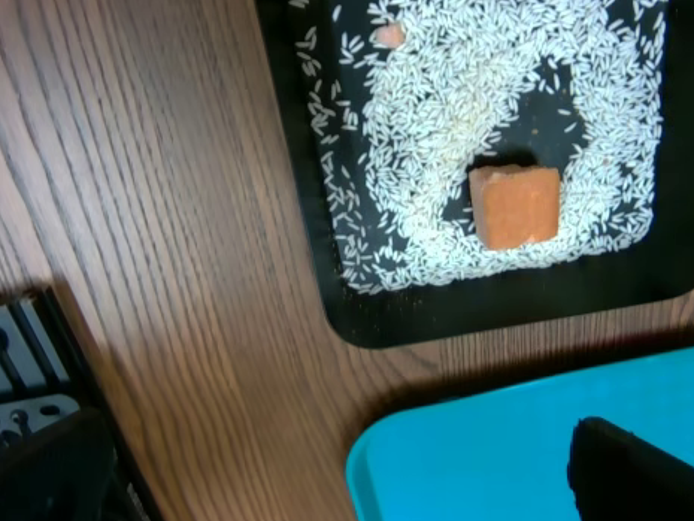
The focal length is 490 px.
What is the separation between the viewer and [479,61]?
0.722 ft

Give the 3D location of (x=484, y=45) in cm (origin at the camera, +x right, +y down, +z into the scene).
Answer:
(6.1, -9.6, 21.7)

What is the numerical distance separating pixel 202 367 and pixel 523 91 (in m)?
0.227

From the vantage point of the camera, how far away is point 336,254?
0.256m

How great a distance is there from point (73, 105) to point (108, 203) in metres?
0.048

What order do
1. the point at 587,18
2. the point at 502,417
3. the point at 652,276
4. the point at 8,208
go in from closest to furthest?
the point at 587,18 → the point at 8,208 → the point at 652,276 → the point at 502,417

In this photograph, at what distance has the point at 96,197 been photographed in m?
0.241

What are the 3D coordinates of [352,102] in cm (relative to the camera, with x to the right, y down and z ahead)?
(0.3, -7.3, 22.6)

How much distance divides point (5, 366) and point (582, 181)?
319mm

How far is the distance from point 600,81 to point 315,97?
0.133 m

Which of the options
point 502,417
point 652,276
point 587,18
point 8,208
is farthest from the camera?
point 502,417

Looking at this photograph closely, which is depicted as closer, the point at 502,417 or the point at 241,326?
the point at 241,326

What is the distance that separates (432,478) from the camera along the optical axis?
12.82 inches

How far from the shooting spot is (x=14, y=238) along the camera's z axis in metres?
0.248

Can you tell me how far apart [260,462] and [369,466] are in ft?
0.235

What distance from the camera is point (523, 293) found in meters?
0.262

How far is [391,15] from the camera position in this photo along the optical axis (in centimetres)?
21.1

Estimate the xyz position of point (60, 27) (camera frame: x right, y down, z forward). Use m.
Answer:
(-0.126, -0.102, 0.211)

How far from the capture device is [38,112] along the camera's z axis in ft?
0.736

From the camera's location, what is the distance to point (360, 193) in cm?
24.4

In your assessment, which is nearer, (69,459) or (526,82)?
(69,459)

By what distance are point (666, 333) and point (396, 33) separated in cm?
23.4

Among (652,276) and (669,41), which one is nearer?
(669,41)
